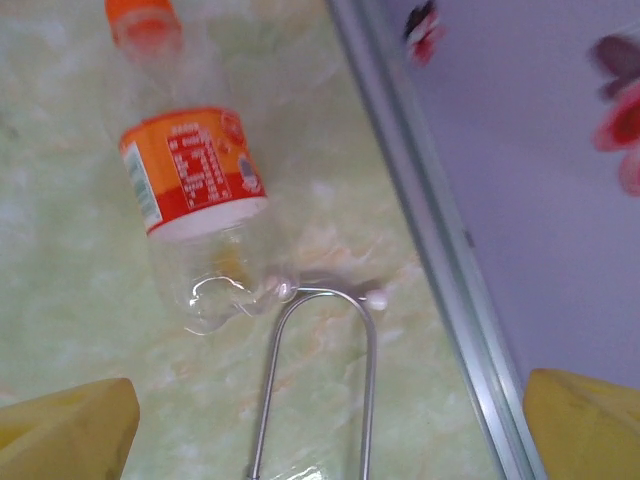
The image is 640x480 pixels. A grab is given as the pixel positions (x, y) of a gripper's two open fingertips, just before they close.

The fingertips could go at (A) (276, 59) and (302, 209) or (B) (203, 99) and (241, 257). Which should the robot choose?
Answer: B

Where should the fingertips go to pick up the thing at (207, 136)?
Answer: [[116, 208], [274, 163]]

